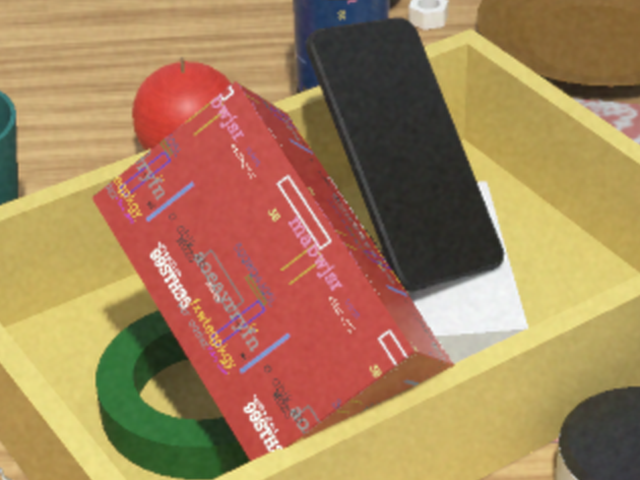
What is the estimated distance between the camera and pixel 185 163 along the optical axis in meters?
0.804

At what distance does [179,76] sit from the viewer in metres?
1.040

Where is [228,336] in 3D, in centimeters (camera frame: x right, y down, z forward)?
(-4.3, 4.5, 78.0)

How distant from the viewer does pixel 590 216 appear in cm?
99.2

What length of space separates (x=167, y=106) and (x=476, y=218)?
0.225 meters

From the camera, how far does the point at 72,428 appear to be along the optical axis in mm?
775

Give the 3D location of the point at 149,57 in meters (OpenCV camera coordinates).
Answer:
(-0.121, -0.128, 1.182)

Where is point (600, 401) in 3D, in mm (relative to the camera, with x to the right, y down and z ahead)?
(143, 82, 837)

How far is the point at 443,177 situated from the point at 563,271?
0.352ft

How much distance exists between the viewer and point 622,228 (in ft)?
3.176

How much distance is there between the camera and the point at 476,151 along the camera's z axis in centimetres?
107.2

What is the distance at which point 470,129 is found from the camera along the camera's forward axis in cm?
107.3

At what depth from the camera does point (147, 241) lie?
2.639 feet

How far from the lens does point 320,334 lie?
30.03 inches
